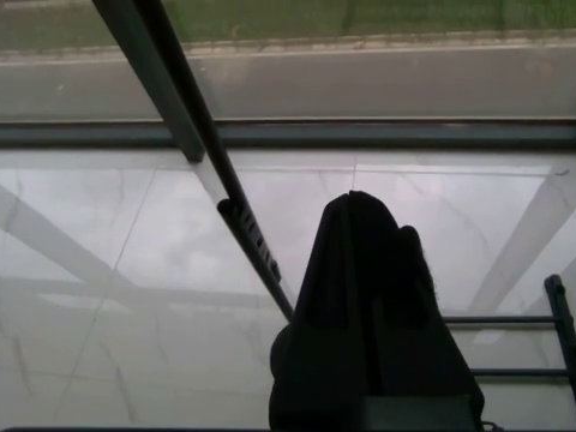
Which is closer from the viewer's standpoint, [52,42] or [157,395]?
[157,395]

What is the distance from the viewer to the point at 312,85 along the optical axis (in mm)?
1328

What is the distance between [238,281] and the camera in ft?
4.061

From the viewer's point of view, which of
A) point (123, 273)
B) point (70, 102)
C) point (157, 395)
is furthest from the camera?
point (70, 102)

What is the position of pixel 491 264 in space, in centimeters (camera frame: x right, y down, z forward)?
(61.0, 14.6, 113.5)

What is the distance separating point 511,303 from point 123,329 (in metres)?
1.153

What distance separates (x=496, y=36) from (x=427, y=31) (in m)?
0.195

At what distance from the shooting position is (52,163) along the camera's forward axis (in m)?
1.613

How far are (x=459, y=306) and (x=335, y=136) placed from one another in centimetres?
70.3

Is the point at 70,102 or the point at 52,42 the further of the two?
the point at 70,102

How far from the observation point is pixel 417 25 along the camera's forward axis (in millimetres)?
1097

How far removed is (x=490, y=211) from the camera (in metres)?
1.216

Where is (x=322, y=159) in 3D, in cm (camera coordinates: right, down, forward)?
(12.4, -20.5, 141.8)

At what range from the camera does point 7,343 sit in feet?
4.184

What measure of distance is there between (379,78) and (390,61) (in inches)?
2.72

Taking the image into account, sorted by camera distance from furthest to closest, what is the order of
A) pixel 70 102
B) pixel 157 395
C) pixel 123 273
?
pixel 70 102
pixel 123 273
pixel 157 395

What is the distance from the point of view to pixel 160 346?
1182 millimetres

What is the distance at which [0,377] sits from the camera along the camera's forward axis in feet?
4.029

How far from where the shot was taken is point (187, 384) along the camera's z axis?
1114 mm

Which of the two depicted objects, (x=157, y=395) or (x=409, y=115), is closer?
(x=157, y=395)

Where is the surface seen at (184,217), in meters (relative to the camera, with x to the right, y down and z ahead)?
(-0.357, 0.007, 1.387)

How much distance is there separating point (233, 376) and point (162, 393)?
20.3 cm

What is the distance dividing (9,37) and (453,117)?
4.916 ft
